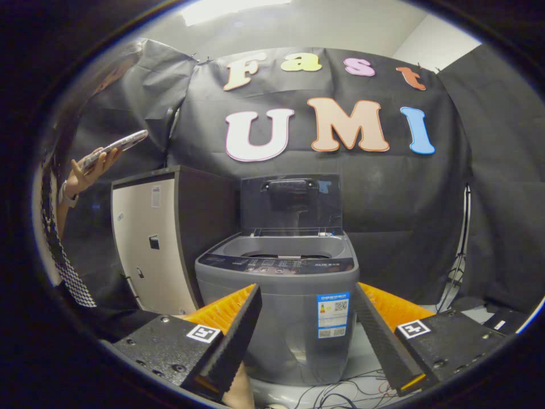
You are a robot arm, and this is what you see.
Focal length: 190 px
By my estimate, the tall cabinet @ (160, 238) is 14.1 inches from the camera.
The camera sees the stand leg @ (457, 267) at a depth of 24.6 inches.
A string stretched from the tall cabinet @ (160, 238) to the spot at (439, 192) would measure 38.3 inches.
Comparing the spot at (336, 165) with the grey top-loading washing machine @ (281, 301), the object at greater depth is the spot at (336, 165).
